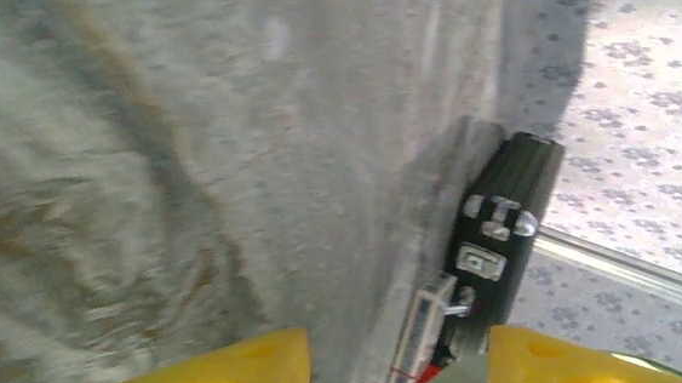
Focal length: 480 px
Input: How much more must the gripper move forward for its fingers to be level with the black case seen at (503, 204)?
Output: 28.8 cm
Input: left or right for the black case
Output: Right
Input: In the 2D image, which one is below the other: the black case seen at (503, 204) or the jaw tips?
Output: The jaw tips
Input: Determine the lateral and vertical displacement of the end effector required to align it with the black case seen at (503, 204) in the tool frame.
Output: 9.2 cm right, 12.7 cm down
